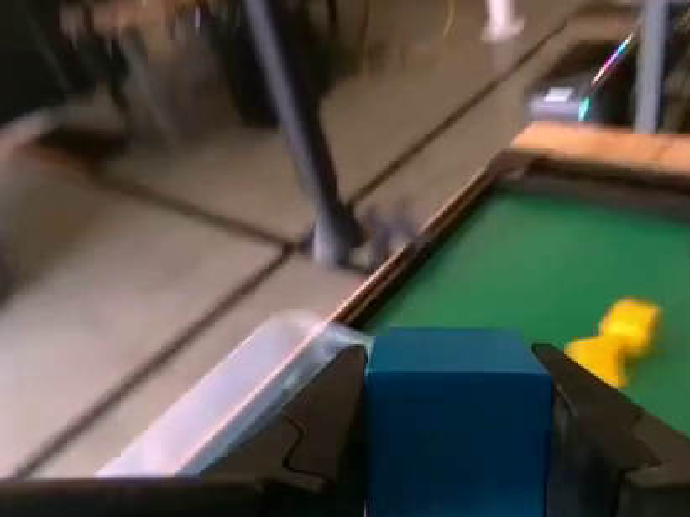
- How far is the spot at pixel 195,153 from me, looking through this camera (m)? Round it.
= 3.6
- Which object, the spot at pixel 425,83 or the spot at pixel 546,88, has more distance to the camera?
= spot at pixel 425,83
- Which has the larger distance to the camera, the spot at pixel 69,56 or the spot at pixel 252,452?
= spot at pixel 69,56
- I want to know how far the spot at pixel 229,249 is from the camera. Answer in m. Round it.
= 2.5
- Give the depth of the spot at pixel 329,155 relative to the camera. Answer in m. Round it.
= 2.1
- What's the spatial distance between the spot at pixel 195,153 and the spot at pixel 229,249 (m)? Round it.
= 1.3
